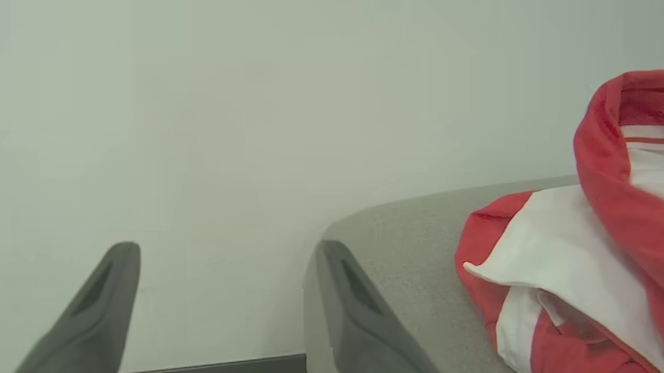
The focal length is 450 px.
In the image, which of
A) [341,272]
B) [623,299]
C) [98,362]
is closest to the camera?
[98,362]

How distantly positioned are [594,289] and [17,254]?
2.290 ft

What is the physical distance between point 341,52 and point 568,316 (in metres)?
0.41

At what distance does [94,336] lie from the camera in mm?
73

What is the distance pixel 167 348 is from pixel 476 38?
2.083 feet

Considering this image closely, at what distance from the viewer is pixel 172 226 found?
2.035 feet

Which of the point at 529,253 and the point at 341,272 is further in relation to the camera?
the point at 529,253

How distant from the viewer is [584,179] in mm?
301

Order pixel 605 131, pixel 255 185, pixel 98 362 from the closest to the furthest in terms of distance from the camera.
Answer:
pixel 98 362 → pixel 605 131 → pixel 255 185

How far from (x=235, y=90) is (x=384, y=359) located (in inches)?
21.04

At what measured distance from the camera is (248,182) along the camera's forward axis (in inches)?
24.24

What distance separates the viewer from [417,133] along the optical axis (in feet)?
2.06

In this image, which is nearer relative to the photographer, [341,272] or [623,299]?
[341,272]

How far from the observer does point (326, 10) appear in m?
0.56

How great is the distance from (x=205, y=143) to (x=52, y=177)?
0.729ft

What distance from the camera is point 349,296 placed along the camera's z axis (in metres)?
0.09

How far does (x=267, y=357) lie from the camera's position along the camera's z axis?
0.73 m

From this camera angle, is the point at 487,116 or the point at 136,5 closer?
the point at 136,5

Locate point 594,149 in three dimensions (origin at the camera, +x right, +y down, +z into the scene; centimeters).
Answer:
(15.5, -2.1, 30.5)

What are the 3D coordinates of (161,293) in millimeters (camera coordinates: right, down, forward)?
(-266, 167, 657)

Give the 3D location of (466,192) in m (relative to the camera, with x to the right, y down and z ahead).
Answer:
(0.163, 0.010, 0.600)

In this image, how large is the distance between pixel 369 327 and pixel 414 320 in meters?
0.29

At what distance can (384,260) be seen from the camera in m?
0.44
